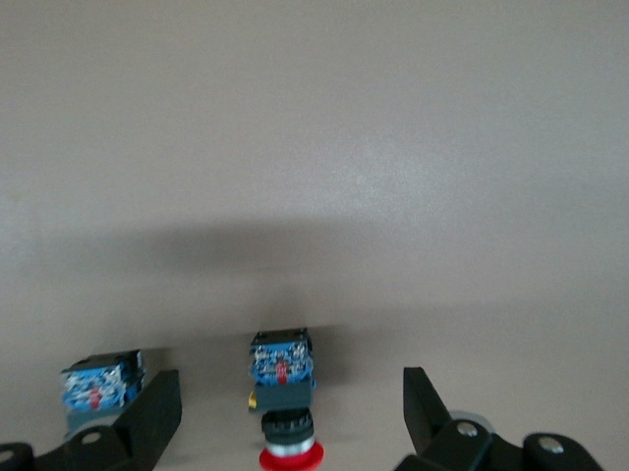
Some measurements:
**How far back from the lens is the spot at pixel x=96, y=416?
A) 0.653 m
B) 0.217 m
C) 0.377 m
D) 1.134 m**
B

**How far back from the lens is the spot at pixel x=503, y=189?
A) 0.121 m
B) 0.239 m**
B

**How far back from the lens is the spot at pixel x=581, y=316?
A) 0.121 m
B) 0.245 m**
B

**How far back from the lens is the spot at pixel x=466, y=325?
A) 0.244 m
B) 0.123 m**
A

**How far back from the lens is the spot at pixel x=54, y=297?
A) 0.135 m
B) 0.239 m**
B

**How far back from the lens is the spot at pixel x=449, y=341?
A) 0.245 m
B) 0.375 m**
A

